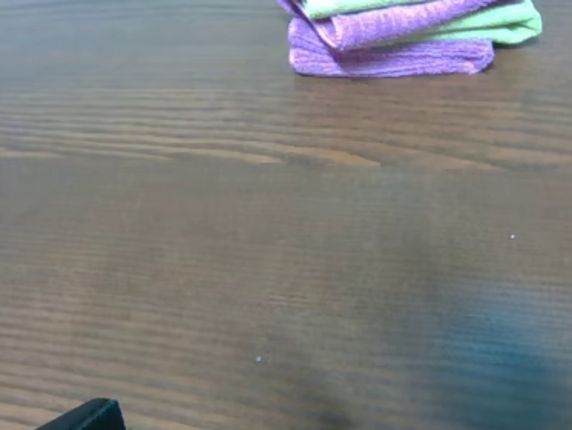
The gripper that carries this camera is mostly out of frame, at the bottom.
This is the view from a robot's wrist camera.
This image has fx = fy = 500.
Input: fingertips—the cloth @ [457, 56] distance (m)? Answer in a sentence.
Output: The distance separating the cloth @ [457, 56] from the fingertips is 0.326m.
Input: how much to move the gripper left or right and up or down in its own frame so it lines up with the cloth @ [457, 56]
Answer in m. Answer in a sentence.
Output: In the gripper's own frame, pointing the fingers straight at the cloth @ [457, 56] calls for a shift of 0.080m right and 0.040m up.
